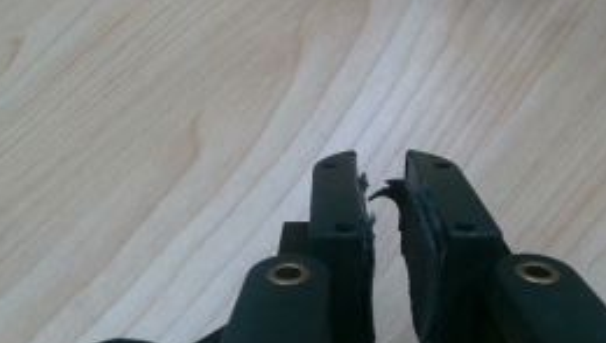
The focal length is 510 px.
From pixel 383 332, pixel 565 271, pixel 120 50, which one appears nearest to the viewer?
pixel 565 271

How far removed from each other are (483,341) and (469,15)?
0.136m

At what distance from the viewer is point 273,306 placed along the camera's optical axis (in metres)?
0.067

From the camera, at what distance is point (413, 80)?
0.560 ft

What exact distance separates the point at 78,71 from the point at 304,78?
0.091 metres

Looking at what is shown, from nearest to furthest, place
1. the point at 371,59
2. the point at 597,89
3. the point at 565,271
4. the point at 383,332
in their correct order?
the point at 565,271 → the point at 383,332 → the point at 597,89 → the point at 371,59

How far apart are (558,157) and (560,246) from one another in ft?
0.094

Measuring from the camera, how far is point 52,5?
0.230 meters

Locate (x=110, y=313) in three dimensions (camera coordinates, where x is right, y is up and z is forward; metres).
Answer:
(-0.055, -0.041, 0.149)

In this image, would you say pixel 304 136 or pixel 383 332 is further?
pixel 304 136

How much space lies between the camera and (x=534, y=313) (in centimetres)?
6.2

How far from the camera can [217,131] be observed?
17.6cm

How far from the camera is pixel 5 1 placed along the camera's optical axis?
0.783 feet

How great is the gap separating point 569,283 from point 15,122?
19.7 cm

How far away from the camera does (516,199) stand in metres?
0.141

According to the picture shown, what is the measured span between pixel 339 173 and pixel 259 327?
0.140ft

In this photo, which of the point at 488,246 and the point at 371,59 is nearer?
the point at 488,246

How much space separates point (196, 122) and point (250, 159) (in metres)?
0.027

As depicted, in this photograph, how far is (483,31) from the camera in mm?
175

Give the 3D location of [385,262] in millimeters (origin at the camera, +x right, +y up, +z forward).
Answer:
(23, -26, 139)

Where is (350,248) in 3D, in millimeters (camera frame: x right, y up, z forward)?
(8, -12, 78)

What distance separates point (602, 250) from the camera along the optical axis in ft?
0.419
